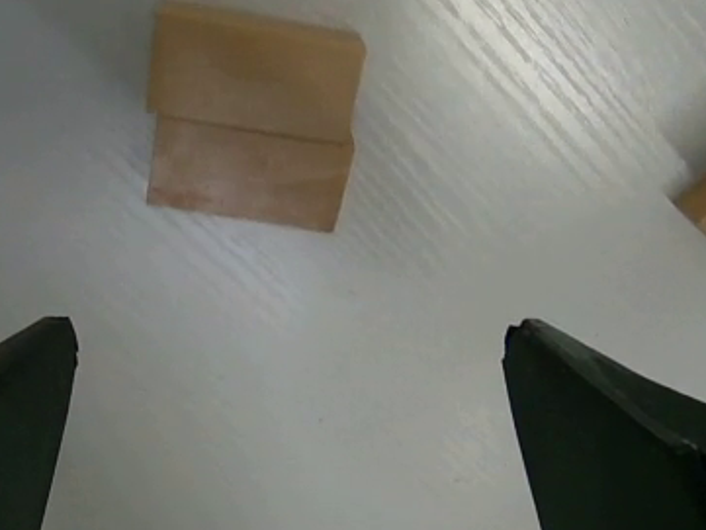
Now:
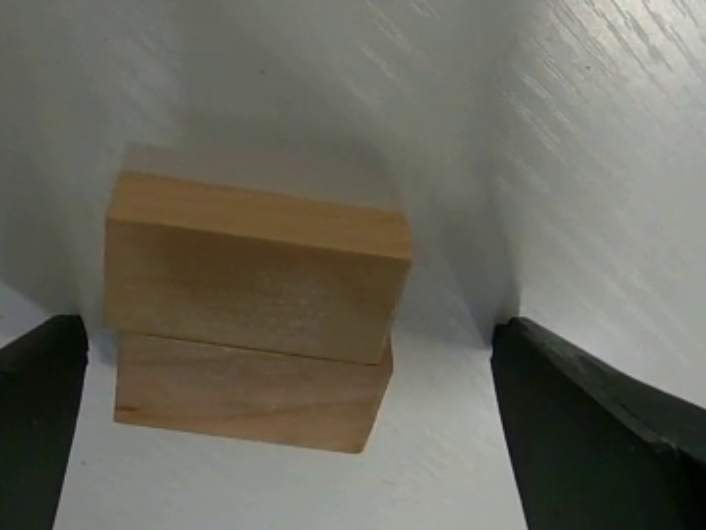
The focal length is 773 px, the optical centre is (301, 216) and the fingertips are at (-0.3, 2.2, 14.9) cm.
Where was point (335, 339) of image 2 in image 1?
[315, 122]
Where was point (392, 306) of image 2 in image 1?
[353, 92]
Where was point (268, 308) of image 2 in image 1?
[268, 95]
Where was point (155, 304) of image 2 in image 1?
[187, 93]
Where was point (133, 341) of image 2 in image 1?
[170, 126]
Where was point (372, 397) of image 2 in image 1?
[341, 175]
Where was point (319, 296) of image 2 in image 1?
[303, 83]
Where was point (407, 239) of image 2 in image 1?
[362, 44]
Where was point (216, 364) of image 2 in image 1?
[230, 147]
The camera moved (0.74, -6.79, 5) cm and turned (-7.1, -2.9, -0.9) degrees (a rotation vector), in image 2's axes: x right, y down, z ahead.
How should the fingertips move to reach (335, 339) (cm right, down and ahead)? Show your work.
In image 1: (315, 122)
Lens distortion: small
Without the rotation = (315, 122) rotated by (7.1, 2.9, 0.9) degrees = (357, 23)
Parallax in y = 23 − 339 = -316 px
Pixels from centre = 23 − 216 = -193 px
Depth = (focal length × move down − pixels from centre × move ahead) ÷ parallax = (773 × (-6.79) − (-193) × 5) ÷ (-316) = (-5248.67 − (-965)) ÷ (-316) = -4283.67 ÷ (-316) = 13.6 cm
Right of the camera = (x − centre x) × depth ÷ focal length = (335 − 301) × 13.6 ÷ 773 = 0.6 cm
Down from the camera = (y − centre y) × depth ÷ focal length = (339 − 216) × 13.6 ÷ 773 = 2.2 cm
From the fingertips = (right, down, depth) − fingertips = (0.6, 2.2, 13.6) − (-0.3, 2.2, 14.9) = (0.9, 0.0, -1.3) cm
Between the fingers? maybe
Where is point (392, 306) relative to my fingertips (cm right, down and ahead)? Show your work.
In image 1: (353, 92)
Lens distortion: small
Without the rotation = (353, 92) rotated by (7.1, 2.9, 0.9) degrees = (397, -8)
Parallax in y = -8 − 306 = -314 px
Pixels from centre = -8 − 216 = -224 px
Depth = (focal length × move down − pixels from centre × move ahead) ÷ parallax = (773 × (-6.79) − (-224) × 5) ÷ (-314) = (-5248.67 − (-1120)) ÷ (-314) = -4128.67 ÷ (-314) = 13.1 cm
Right of the camera = (x − centre x) × depth ÷ focal length = (392 − 301) × 13.1 ÷ 773 = 1.5 cm
Down from the camera = (y − centre y) × depth ÷ focal length = (306 − 216) × 13.1 ÷ 773 = 1.5 cm
From the fingertips = (right, down, depth) − fingertips = (1.5, 1.5, 13.1) − (-0.3, 2.2, 14.9) = (1.8, -0.7, -1.8) cm
Between the fingers? maybe
